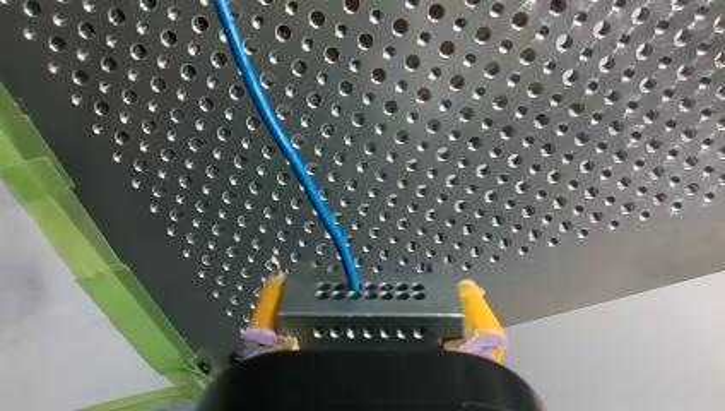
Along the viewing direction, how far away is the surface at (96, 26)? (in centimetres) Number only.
27.5
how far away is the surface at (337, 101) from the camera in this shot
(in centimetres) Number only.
29.6
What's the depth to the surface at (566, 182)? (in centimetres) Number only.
32.1
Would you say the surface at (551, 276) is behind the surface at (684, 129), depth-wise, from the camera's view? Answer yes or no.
yes
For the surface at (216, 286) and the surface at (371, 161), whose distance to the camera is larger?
surface at (216, 286)
